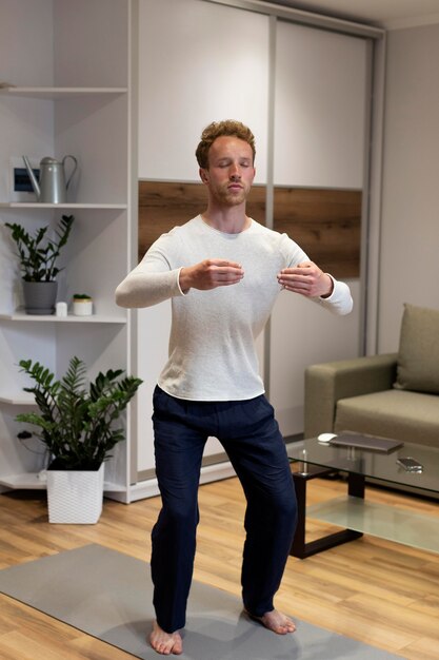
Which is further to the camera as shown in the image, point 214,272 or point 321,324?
point 321,324

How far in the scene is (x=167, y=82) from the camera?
441 cm

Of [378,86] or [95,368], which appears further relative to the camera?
[378,86]

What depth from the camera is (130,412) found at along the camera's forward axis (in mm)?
4418

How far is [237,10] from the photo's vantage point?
15.3 feet

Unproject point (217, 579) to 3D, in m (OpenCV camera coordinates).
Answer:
(-0.01, 0.90, 3.58)

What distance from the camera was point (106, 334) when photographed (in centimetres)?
445

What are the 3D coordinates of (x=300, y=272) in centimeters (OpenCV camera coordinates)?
(22, -15, 265)

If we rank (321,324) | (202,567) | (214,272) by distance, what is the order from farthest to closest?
(321,324), (202,567), (214,272)

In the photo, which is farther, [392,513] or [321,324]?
[321,324]

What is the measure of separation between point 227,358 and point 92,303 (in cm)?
176

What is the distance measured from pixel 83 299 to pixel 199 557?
1286mm

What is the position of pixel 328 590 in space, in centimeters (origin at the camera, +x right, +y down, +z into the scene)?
(39, 92, 349)

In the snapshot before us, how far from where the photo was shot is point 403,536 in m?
3.67

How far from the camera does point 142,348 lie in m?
4.46

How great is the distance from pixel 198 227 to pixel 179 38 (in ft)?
6.09

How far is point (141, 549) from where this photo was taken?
3900 mm

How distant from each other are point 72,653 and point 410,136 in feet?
11.3

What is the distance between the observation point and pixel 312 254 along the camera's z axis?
17.0ft

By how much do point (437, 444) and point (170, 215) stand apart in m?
1.57

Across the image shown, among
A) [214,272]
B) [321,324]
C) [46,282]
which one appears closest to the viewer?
[214,272]

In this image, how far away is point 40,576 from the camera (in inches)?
141

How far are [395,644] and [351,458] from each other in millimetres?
891
